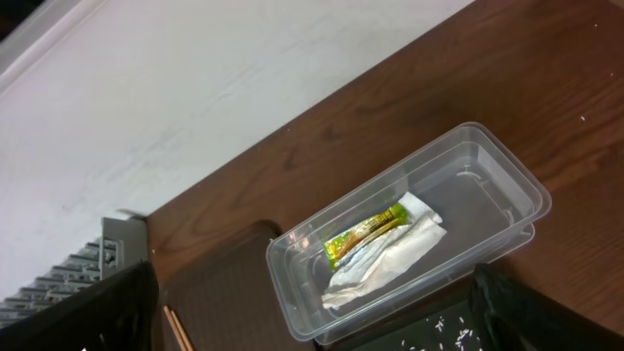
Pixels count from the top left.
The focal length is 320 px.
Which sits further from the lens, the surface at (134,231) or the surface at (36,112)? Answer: The surface at (134,231)
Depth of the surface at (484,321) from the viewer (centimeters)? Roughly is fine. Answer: 9 centimetres
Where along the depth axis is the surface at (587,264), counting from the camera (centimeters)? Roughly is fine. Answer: 35 centimetres
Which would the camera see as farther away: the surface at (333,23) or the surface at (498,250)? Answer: The surface at (333,23)
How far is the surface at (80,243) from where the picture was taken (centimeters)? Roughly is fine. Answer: 72 centimetres
